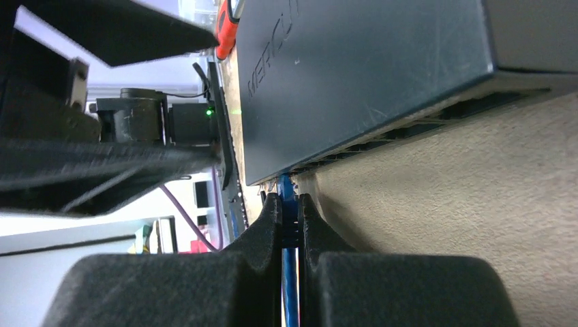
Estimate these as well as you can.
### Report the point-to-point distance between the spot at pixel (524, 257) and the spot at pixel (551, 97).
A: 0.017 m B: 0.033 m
B

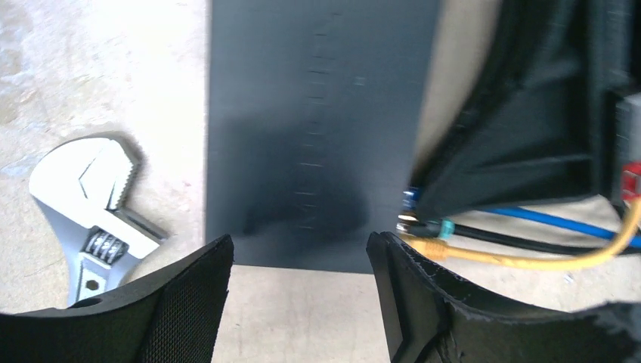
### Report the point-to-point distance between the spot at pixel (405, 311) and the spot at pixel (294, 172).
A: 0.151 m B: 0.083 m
B

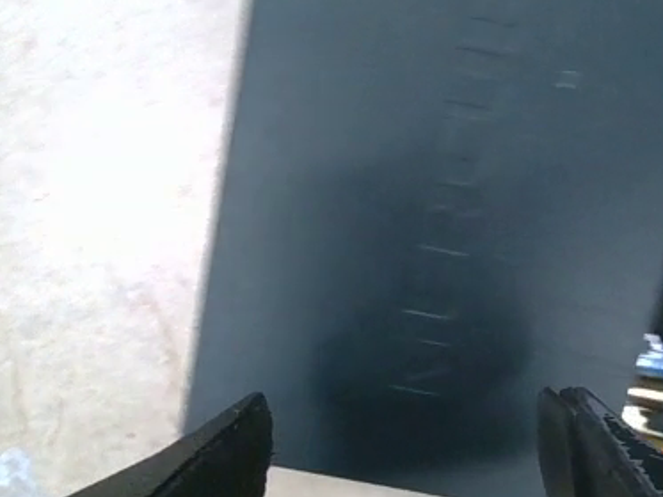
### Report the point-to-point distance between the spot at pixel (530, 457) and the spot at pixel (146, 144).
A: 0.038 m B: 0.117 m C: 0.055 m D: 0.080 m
B

